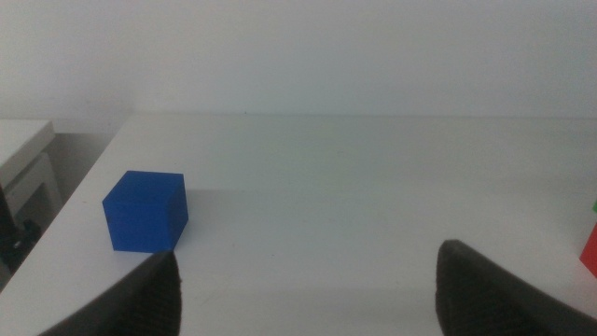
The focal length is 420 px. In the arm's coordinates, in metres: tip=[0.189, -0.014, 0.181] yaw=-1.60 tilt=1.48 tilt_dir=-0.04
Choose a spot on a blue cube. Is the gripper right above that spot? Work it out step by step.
Blue cube: pixel (144, 202)
Spot straight below the gripper: below the picture
Offset right in the picture ≈ -0.124 m
Offset up in the picture ≈ 0.201 m
Picture right, in the arm's axes = (cos(yaw), sin(yaw)) = (cos(-1.60), sin(-1.60)) = (-0.029, -1.000)
Picture up, in the arm's axes = (-sin(yaw), cos(yaw)) = (1.000, -0.029)
Move = offset right * picture right + offset up * picture up = -0.124 * (-0.029, -1.000) + 0.201 * (1.000, -0.029) = (0.205, 0.118) m
Target = tip + move = (0.189, -0.014) + (0.205, 0.118) = (0.394, 0.104) m
Distance to move = sqrt(0.205^2 + 0.118^2) = 0.237 m
Lined up (within 0.02 m)? 0.237 >= 0.02, so no
